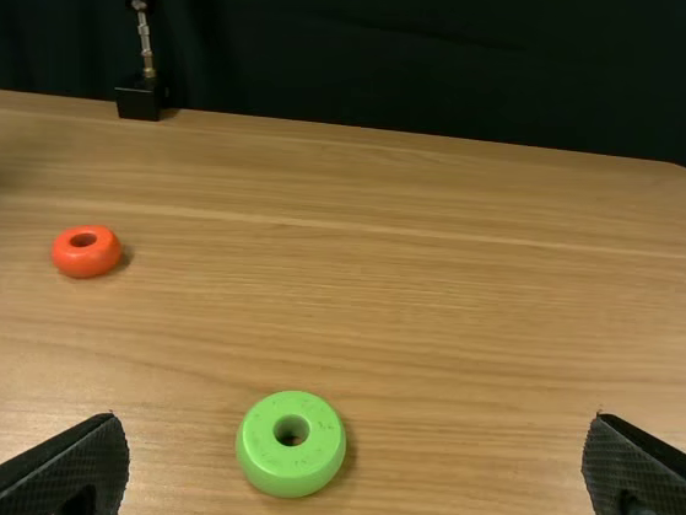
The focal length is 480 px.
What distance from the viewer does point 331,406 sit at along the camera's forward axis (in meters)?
0.266

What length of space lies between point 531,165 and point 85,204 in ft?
1.569

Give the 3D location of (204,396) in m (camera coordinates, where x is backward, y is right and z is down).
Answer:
(-0.263, -0.077, 0.077)

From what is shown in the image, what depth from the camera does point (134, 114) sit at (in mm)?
553

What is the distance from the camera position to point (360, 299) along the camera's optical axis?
0.342 m

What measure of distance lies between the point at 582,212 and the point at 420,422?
0.331 metres

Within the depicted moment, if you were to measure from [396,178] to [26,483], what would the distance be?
18.06 inches

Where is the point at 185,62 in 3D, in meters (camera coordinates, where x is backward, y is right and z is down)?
(-0.601, -0.196, -0.244)

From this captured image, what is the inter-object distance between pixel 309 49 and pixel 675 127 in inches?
19.10

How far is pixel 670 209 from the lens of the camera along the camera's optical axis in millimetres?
511

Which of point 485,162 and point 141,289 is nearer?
point 141,289

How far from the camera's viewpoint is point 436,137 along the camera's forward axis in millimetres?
606

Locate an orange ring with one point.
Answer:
[85,251]

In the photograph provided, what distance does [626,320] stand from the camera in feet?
1.154

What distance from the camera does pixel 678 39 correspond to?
560mm

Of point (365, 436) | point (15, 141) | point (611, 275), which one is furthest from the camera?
point (15, 141)

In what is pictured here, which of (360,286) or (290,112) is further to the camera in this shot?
(290,112)

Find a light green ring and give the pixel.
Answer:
(291, 444)

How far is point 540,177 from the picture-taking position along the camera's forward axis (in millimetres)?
541
